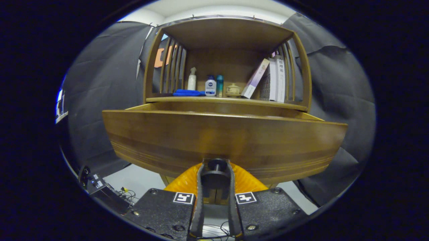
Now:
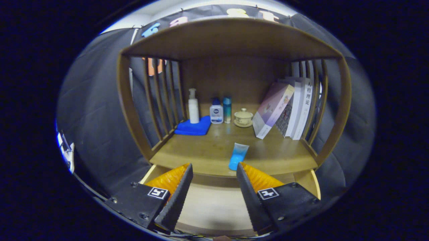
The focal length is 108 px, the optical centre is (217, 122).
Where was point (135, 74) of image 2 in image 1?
[144, 64]
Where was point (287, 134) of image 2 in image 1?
[271, 97]
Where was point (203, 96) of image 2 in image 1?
[201, 74]
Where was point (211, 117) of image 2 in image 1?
[206, 90]
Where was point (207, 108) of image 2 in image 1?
[203, 84]
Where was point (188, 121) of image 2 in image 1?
[186, 89]
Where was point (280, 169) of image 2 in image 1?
[267, 102]
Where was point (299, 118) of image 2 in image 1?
[278, 82]
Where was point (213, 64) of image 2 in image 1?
[212, 53]
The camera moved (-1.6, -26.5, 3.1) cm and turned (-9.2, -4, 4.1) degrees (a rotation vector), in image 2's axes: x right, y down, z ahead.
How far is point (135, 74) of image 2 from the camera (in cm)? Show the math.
Same point in image 1: (144, 64)
Lens distortion: too large to triangulate
Depth ≈ 69.9 cm
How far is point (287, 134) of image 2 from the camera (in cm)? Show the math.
Same point in image 1: (271, 97)
Lens distortion: too large to triangulate
Depth ≈ 35.7 cm
